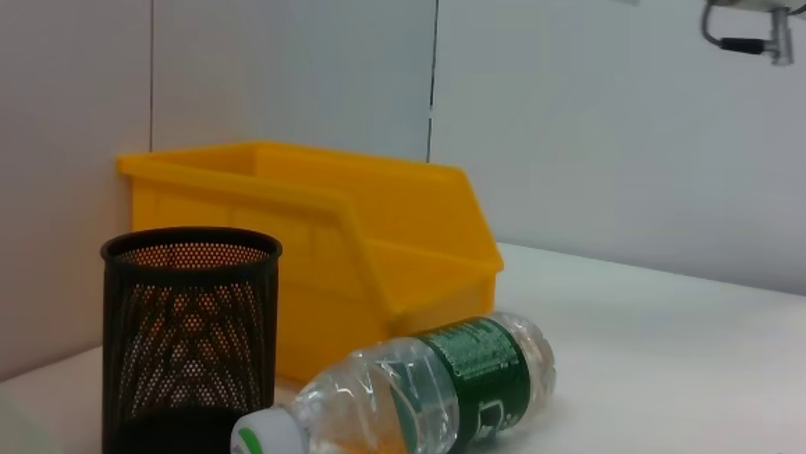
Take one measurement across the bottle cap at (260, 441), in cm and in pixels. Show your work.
Real size ≈ 3.1 cm
Edge pixels: (231, 441), (304, 441)
Size in the image = 304 − 231 = 73 px
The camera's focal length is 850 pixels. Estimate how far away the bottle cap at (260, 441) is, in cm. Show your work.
Depth = focal length × real size ÷ size in the image = 850 × 3.1 ÷ 73 = 36.1 cm
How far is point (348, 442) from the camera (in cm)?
37.3
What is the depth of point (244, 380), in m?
0.39
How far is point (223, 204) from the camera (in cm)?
50.7
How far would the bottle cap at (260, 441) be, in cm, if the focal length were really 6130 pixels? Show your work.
Depth = focal length × real size ÷ size in the image = 6130 × 3.1 ÷ 73 = 260.3 cm
